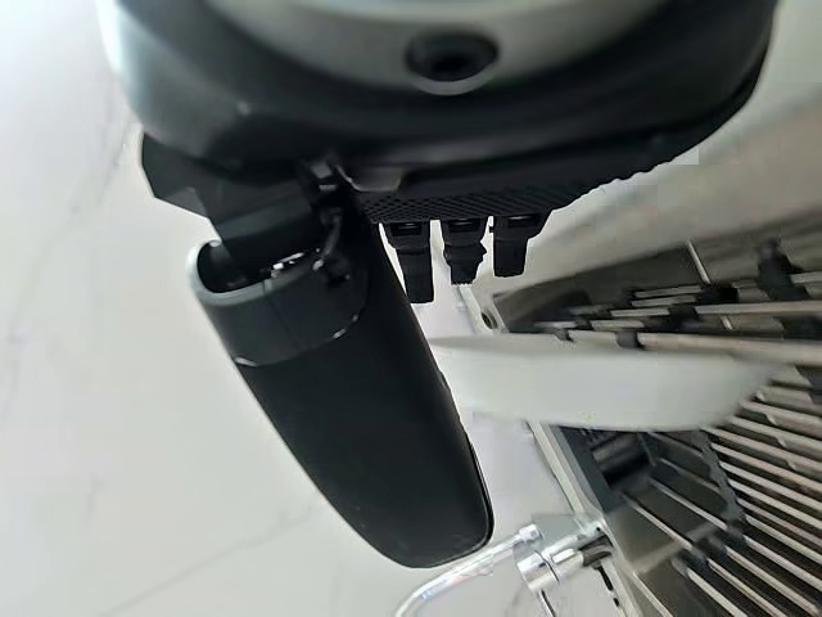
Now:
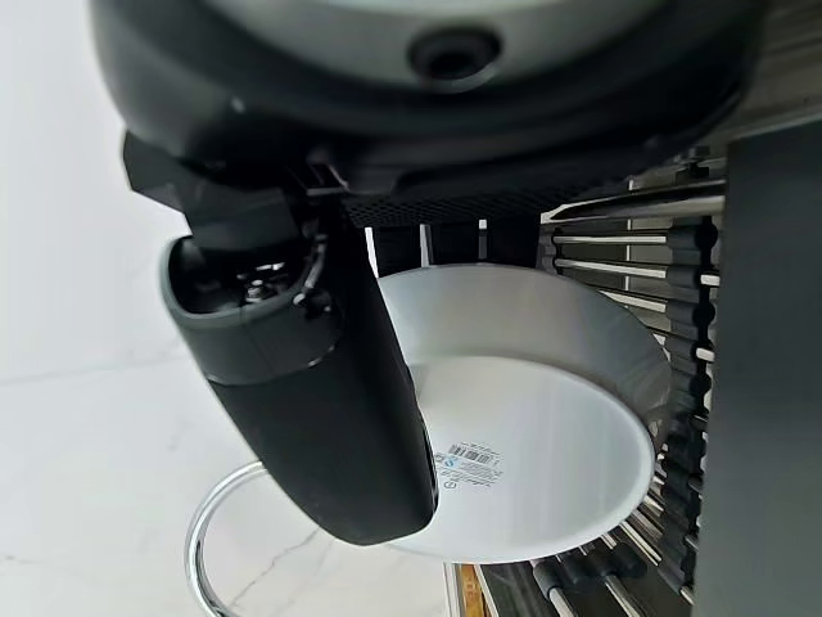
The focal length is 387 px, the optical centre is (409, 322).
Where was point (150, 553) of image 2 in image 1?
out of view
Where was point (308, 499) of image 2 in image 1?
on the gripper
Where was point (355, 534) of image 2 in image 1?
on the gripper
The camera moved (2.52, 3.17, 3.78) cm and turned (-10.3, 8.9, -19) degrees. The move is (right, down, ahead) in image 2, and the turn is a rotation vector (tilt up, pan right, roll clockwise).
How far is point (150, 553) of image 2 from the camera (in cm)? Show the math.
Same point in image 1: out of view, so can't triangulate
Depth by eye ≈ 55.0 cm
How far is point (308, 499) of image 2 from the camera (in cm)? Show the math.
Same point in image 1: it moves with the camera, so can't triangulate
Depth by eye ≈ 7.8 cm
